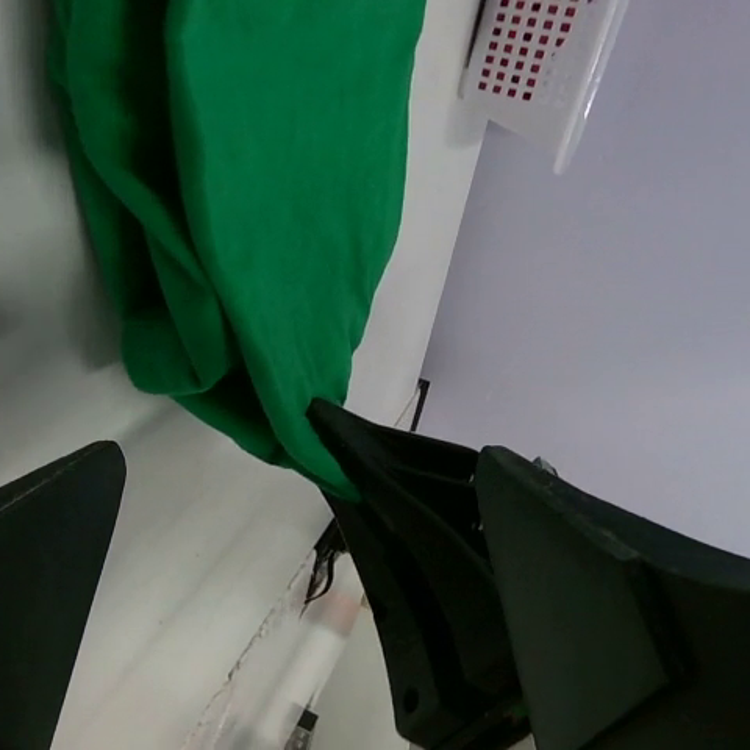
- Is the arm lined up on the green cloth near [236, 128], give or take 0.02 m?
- No.
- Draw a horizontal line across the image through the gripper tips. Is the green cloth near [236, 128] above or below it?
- Above.
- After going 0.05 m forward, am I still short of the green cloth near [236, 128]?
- Yes.
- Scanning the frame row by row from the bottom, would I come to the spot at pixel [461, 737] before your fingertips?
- Yes.
